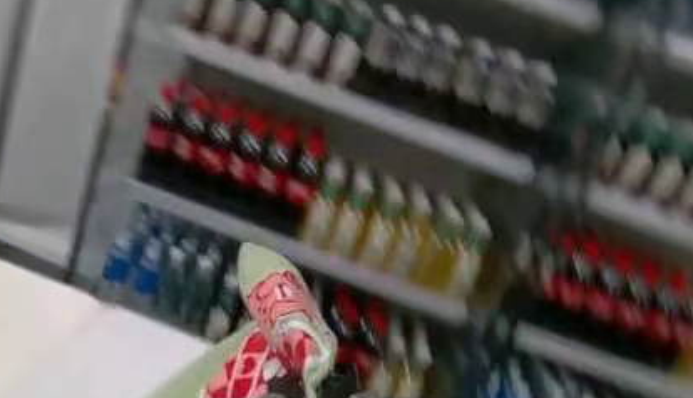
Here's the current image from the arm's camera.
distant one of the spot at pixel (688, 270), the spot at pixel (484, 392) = spot at pixel (688, 270)
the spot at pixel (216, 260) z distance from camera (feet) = 4.5
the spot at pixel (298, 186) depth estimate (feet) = 4.3
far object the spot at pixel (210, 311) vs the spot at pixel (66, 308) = spot at pixel (210, 311)
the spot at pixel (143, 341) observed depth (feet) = 1.8
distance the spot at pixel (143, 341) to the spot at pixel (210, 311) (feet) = 2.7
